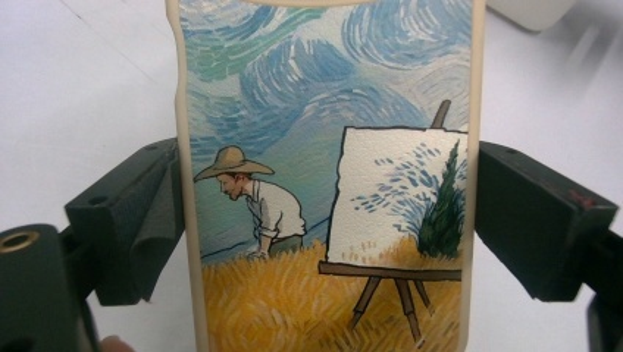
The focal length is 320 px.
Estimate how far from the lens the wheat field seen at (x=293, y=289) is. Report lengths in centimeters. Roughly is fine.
around 8 centimeters

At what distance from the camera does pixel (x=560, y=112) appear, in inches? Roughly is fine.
around 9 inches

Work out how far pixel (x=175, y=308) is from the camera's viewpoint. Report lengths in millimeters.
around 129 millimeters

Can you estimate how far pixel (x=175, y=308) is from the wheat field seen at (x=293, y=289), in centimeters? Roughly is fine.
around 7 centimeters

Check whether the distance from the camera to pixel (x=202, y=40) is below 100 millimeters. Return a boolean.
true

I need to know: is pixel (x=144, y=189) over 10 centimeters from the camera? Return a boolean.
false

